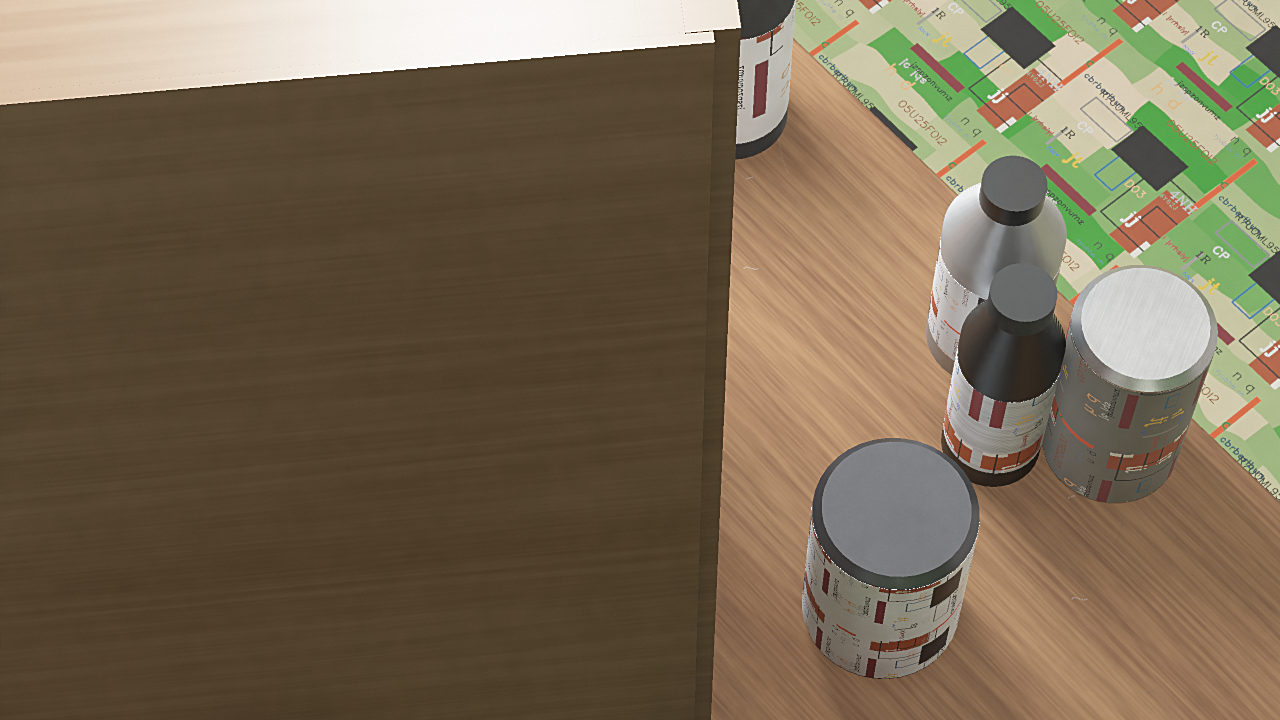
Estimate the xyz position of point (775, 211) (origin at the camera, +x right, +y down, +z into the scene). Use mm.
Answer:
(69, -76, 1483)

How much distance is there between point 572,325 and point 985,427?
1.625 ft

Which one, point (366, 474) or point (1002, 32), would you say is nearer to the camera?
point (366, 474)

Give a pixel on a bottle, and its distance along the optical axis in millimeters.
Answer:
(1005,378), 1315 millimeters

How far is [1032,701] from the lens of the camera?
53.30 inches

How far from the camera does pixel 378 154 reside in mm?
803

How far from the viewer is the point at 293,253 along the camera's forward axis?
2.768 ft

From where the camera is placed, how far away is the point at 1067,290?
2.50 meters

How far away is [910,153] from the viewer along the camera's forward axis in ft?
4.92

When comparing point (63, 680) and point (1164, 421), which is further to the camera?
point (1164, 421)

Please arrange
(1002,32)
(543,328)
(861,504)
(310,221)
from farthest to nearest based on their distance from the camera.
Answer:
(1002,32)
(861,504)
(543,328)
(310,221)

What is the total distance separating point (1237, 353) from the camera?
8.116 ft

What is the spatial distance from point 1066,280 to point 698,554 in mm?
1502

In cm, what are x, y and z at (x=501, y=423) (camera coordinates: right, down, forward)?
(-4.5, 2.1, 95.0)

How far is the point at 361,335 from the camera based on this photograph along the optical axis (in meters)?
0.89

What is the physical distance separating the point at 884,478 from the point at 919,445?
23 mm

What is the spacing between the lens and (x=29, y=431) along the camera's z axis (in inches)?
36.28

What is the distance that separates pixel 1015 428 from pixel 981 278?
7.2cm
